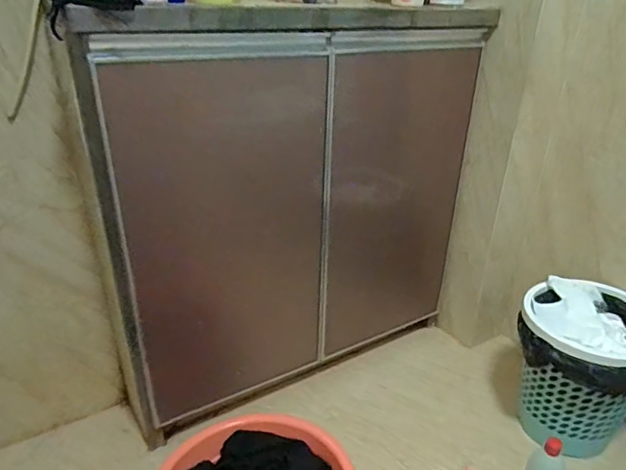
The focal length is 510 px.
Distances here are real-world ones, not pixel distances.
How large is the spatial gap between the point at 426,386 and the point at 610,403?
0.398 metres

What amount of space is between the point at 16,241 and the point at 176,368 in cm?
37.1

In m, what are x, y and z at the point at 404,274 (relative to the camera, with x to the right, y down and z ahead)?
(0.235, 0.103, 1.283)

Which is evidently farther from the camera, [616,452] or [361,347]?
[361,347]

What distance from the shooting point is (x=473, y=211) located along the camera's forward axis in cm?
121.9

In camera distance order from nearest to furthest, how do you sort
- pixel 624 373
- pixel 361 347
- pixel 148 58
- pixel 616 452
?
pixel 148 58 < pixel 624 373 < pixel 616 452 < pixel 361 347

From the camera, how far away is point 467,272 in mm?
1276

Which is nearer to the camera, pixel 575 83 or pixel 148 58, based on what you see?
pixel 148 58

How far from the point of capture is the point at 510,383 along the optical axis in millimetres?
1224

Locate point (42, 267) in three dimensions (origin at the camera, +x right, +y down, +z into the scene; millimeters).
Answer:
(-518, 67, 1015)

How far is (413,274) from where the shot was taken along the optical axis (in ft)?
4.208

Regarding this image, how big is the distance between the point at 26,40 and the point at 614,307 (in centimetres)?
115.6

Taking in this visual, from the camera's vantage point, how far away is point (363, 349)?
4.264 ft

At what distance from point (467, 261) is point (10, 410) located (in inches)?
42.28

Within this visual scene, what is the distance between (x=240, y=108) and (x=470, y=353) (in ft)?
2.775

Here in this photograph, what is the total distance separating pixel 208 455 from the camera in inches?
35.37

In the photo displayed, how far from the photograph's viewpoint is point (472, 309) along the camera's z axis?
127.7 centimetres

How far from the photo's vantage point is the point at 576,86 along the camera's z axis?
102.4cm

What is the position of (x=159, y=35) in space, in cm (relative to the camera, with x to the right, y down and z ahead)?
(-20.7, -27.0, 73.2)

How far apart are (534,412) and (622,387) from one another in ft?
0.610

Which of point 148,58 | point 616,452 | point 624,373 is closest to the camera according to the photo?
point 148,58

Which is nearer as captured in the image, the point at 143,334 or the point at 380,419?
the point at 143,334

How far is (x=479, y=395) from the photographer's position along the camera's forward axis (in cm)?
115.7
